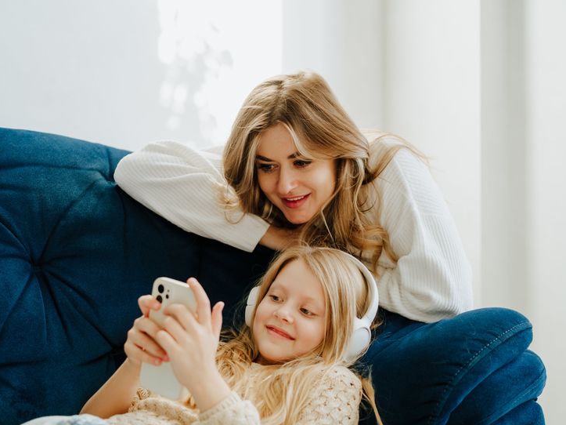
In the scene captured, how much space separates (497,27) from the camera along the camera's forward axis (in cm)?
200

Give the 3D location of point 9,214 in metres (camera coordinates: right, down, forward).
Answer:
(-0.56, 0.00, 1.28)

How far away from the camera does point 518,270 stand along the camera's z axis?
202cm

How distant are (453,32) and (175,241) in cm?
123

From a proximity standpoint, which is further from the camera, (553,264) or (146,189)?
(553,264)

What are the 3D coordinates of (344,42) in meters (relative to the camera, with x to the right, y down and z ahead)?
(0.23, -0.63, 2.32)

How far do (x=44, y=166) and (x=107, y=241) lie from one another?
213mm

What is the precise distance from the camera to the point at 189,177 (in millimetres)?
1435

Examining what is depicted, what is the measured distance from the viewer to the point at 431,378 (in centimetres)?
102

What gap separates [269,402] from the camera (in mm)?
1091

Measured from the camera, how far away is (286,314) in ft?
3.90

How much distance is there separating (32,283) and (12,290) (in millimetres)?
54

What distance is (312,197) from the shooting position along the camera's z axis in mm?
1427

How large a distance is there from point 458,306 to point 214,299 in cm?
54

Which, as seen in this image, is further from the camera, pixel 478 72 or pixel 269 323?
pixel 478 72

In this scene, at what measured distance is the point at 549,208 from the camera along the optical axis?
1.88 metres

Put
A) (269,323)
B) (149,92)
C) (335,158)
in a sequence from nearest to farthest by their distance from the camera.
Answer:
(269,323), (335,158), (149,92)

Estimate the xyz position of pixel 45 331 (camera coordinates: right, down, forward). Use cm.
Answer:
(-47, 23, 122)

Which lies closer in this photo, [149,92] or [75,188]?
[75,188]

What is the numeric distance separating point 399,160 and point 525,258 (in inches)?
29.5

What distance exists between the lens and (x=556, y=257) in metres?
1.86

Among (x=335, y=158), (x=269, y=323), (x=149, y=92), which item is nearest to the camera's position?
(x=269, y=323)

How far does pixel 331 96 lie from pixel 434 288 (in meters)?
0.49
